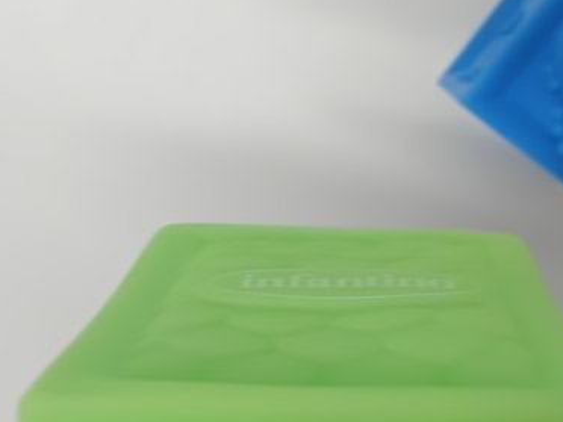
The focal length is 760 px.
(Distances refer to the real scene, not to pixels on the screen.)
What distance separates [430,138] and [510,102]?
0.177 ft

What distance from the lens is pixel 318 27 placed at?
238 millimetres

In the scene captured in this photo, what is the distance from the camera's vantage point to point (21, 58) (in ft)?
0.816

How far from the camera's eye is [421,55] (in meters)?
0.238

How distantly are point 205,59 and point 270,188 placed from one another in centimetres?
4.5

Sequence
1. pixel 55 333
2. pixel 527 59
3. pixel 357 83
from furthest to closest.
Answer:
pixel 55 333 → pixel 357 83 → pixel 527 59

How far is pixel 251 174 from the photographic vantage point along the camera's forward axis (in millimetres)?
251

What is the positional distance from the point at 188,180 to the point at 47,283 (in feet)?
0.199

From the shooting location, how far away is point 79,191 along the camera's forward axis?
0.845 ft

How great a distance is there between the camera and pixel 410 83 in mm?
240

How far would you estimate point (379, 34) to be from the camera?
0.237 meters

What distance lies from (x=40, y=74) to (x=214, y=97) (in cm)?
5.4

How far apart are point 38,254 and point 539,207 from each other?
16.7 cm

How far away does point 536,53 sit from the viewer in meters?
0.188

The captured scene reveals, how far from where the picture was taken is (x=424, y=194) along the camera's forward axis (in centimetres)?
24.8

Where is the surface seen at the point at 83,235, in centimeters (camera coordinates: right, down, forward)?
(-6.5, 0.8, 26.1)

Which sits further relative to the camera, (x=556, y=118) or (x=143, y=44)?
(x=143, y=44)

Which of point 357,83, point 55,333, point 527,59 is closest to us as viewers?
point 527,59

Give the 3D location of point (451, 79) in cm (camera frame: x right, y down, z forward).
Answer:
(4.9, -3.8, 22.0)

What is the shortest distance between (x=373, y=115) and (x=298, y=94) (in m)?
0.024

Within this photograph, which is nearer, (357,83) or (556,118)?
(556,118)

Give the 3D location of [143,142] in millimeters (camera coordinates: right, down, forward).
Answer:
(-44, -22, 252)

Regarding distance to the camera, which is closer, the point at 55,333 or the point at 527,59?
the point at 527,59
